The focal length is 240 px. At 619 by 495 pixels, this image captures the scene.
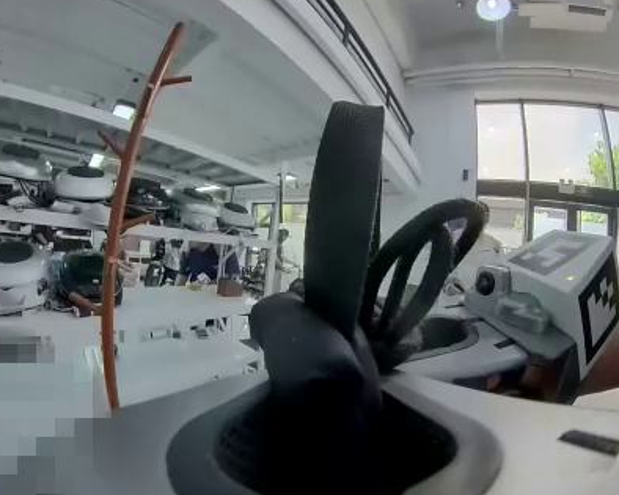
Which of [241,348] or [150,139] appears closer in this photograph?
[150,139]

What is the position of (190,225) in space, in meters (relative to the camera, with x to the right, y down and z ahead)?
(-0.671, -0.126, 1.283)

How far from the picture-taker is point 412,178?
14.555 feet

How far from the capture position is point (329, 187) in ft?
0.278

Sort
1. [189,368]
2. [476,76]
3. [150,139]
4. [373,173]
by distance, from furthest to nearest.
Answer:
1. [476,76]
2. [189,368]
3. [150,139]
4. [373,173]

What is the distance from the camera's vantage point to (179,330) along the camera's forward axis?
1.906m

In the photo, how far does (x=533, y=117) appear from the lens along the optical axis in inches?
139.03

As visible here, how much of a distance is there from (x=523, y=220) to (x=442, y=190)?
75.93 inches

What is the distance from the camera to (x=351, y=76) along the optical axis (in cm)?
200.7

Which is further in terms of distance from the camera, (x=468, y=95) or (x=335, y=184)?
(x=468, y=95)

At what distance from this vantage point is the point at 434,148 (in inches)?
179.28

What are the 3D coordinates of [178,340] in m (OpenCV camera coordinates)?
(-1.114, 0.766, 1.805)

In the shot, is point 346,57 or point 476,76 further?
point 476,76

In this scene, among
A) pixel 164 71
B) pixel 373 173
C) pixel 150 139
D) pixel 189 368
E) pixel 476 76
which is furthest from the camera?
pixel 476 76

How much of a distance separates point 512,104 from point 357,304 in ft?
21.881

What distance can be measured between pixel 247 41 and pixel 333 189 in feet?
6.864

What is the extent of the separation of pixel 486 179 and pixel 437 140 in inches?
54.03

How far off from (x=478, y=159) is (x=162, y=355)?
20.104 ft

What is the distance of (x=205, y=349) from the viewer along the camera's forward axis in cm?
174.9

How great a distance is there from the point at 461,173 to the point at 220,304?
503.2 centimetres

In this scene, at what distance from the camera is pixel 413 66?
4.117 meters

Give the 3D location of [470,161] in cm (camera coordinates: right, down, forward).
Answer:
(333.7, -186.3, 417.9)

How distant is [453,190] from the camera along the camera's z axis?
4364 millimetres
